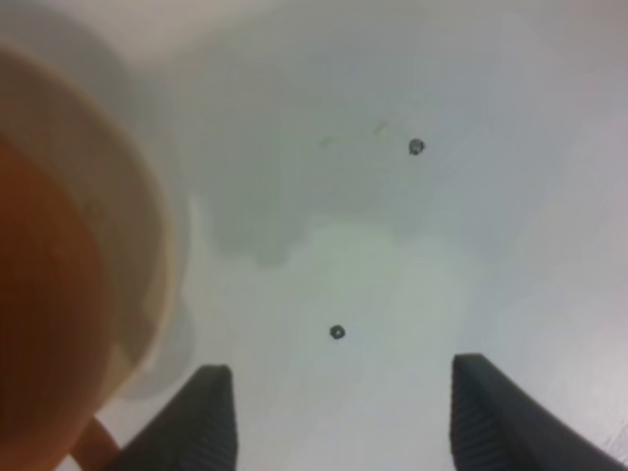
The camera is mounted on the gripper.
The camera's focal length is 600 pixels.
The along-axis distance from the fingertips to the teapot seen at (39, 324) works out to 1.4 in.
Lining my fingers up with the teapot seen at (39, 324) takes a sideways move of 2.8 in to the left.
